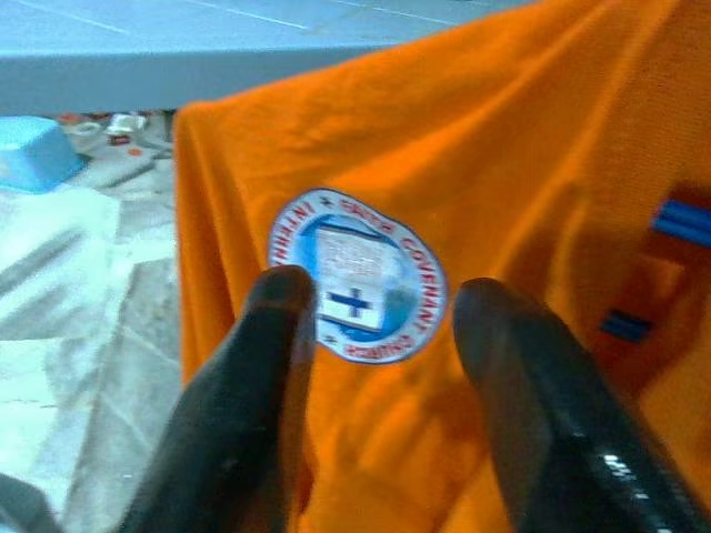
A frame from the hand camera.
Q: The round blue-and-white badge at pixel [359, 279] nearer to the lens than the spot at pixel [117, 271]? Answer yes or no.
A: Yes
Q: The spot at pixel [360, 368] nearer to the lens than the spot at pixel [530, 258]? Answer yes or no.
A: No
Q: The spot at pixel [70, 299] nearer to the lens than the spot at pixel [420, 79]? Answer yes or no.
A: No
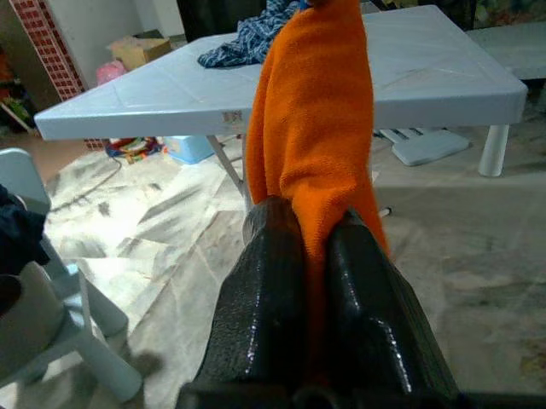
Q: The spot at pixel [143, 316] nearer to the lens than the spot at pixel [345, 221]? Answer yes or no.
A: No
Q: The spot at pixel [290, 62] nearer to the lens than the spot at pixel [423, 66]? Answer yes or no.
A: Yes
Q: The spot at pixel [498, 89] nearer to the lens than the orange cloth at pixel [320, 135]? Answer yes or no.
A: No
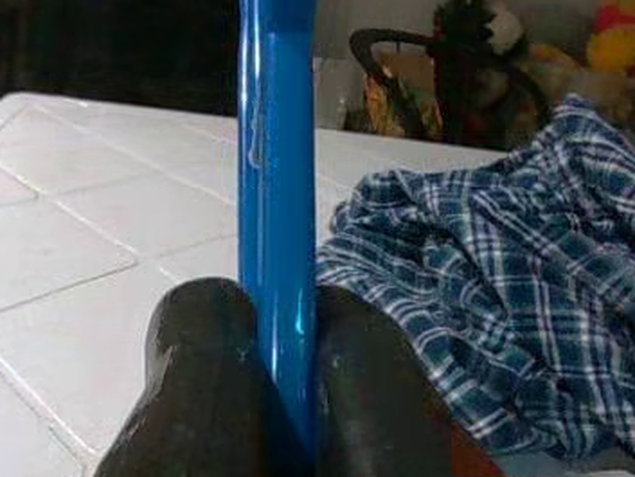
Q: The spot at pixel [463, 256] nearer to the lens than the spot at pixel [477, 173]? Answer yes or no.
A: Yes
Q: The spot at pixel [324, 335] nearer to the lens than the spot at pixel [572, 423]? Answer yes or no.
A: Yes
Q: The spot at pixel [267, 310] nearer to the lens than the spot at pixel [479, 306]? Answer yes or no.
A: Yes
